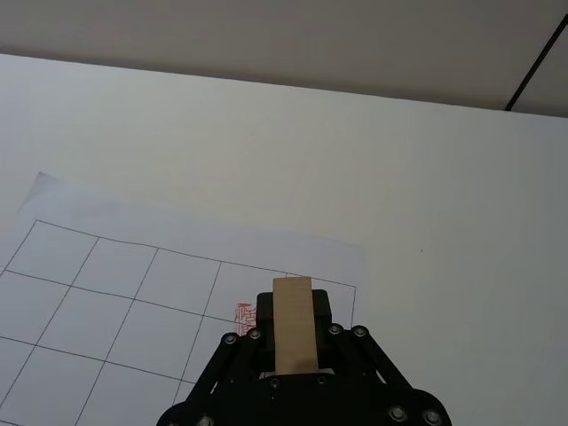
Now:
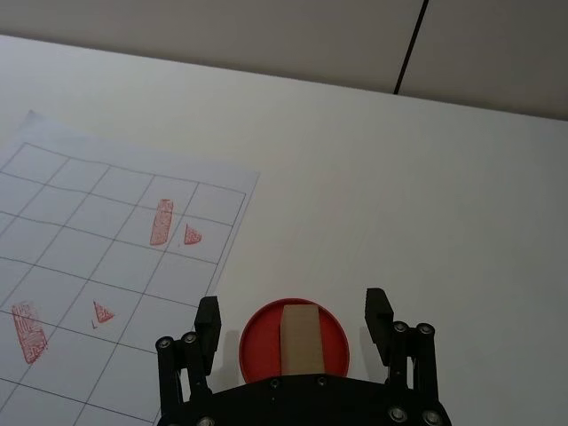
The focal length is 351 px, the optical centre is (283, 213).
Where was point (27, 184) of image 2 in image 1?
[45, 286]
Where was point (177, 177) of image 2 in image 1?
[253, 263]
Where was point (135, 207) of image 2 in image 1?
[201, 317]
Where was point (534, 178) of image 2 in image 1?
out of view
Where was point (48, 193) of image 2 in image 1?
[76, 301]
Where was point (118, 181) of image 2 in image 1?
[171, 275]
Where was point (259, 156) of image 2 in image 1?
[359, 222]
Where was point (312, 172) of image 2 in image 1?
[436, 243]
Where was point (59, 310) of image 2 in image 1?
out of view
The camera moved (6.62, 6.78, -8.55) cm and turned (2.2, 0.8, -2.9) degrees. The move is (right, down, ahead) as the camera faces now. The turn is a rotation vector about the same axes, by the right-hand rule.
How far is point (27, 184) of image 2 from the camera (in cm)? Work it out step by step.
In image 1: (45, 286)
Lens distortion: small
Without the rotation = (45, 286) rotated by (-2.2, -0.8, 2.9) degrees = (32, 288)
Shift in y = 288 - 184 = 104 px
Pixels from centre = 288 - 213 = 75 px
Depth = (focal length * move down - pixels from centre * move ahead) / shift = (351 * 6.78 - 75 * (-8.55)) / 104 = (2379.78 - (-641.25)) / 104 = 3021.03 / 104 = 29.0 cm
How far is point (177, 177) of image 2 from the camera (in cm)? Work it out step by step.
In image 1: (253, 263)
Lens distortion: small
Without the rotation = (253, 263) rotated by (-2.2, -0.8, 2.9) degrees = (245, 275)
Shift in y = 275 - 177 = 98 px
Pixels from centre = 275 - 213 = 62 px
Depth = (focal length * move down - pixels from centre * move ahead) / shift = (351 * 6.78 - 62 * (-8.55)) / 98 = (2379.78 - (-530.1)) / 98 = 2909.88 / 98 = 29.7 cm
